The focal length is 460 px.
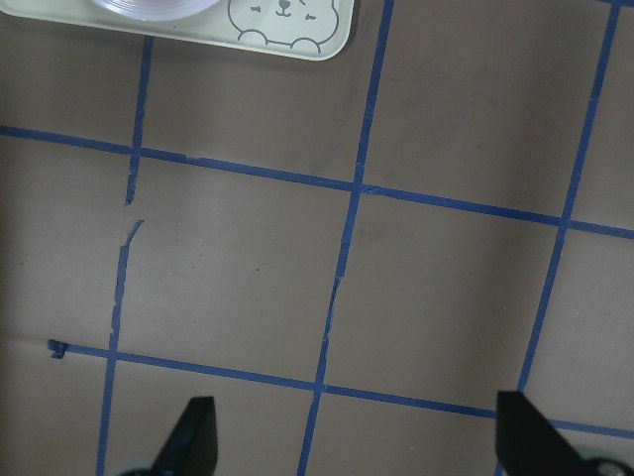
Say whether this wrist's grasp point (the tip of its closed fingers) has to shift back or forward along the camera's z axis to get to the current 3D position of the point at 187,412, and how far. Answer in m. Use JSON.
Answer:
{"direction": "back", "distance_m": 0.026}

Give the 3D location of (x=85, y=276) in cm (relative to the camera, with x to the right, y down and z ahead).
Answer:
(-26.2, 4.3, 51.7)

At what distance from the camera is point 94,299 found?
52.2 cm

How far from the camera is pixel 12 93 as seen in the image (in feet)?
1.606

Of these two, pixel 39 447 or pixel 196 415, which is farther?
pixel 39 447

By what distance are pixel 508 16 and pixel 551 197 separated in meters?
0.199

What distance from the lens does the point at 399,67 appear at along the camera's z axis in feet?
1.604

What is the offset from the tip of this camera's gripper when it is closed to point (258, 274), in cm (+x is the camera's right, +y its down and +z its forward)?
(-8.1, -1.7, 36.0)

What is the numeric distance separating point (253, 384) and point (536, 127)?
43.0cm

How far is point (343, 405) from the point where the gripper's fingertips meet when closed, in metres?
0.412

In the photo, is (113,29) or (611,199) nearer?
(113,29)

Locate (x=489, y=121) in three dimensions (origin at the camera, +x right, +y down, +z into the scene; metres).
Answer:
(0.184, -0.126, 0.498)

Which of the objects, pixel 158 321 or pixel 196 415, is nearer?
pixel 196 415

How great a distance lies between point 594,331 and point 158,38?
58.5cm

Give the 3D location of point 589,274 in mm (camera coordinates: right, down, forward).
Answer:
(308, 41, 524)

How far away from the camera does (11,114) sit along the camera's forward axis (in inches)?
19.38

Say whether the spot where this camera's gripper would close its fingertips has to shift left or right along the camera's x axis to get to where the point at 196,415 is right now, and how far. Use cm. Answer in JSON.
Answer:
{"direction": "left", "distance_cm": 4.7}

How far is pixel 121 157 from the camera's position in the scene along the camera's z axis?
1.631 ft

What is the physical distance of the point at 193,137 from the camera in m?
0.496

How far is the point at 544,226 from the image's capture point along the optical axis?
1.690 ft

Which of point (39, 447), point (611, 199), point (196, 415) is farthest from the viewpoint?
point (39, 447)

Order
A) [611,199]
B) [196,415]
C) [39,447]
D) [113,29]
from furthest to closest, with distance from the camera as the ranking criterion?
[39,447] → [611,199] → [113,29] → [196,415]

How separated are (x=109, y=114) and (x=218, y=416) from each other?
1.196ft

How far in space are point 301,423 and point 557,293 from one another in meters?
0.335

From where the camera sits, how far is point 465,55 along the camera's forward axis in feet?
1.598

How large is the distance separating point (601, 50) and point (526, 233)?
0.208 meters

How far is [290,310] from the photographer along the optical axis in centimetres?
52.8
